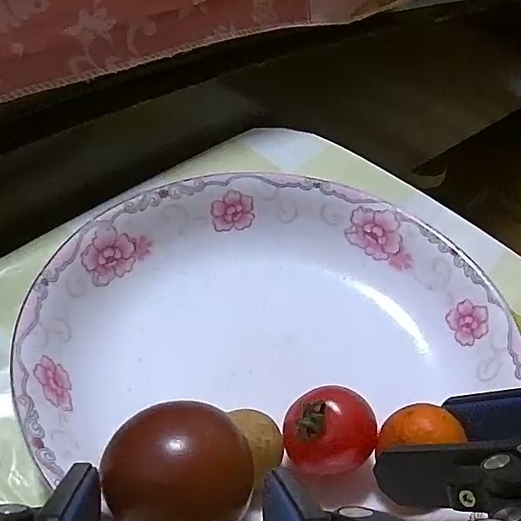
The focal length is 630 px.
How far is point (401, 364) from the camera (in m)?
0.233
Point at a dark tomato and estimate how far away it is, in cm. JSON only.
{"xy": [176, 472], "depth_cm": 15.1}
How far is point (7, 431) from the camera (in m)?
0.219
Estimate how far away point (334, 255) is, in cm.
26.3
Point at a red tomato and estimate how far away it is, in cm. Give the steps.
Location: (328, 430)
Edge pixels: (282, 439), (377, 424)
Span in the image = √((377 − 282)² + (439 − 424)²) = 96 px
True span ≈ 3.0 cm
Distance = focal length × true span ÷ span in the image = 630 × 3.0 ÷ 96 = 19.7 cm
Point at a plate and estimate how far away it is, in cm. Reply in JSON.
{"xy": [260, 297], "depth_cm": 25.5}
